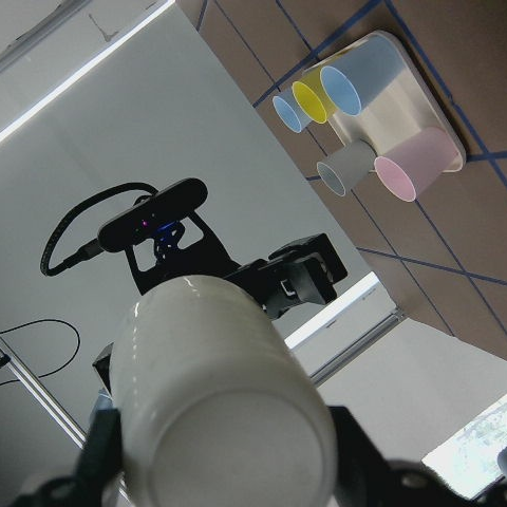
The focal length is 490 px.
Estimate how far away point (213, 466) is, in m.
0.132
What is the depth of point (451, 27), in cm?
52.0
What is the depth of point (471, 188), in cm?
68.8
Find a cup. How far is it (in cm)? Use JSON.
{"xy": [409, 168], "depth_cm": 63.1}
